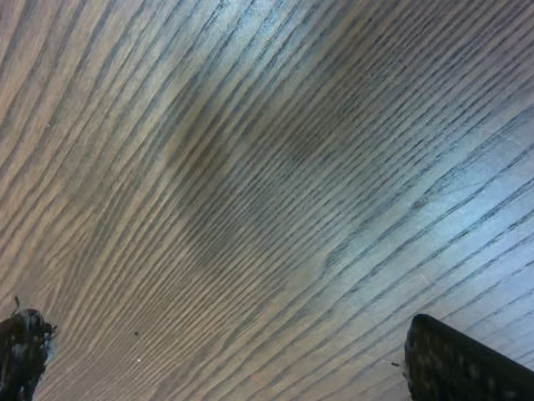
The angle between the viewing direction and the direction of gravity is 28°.
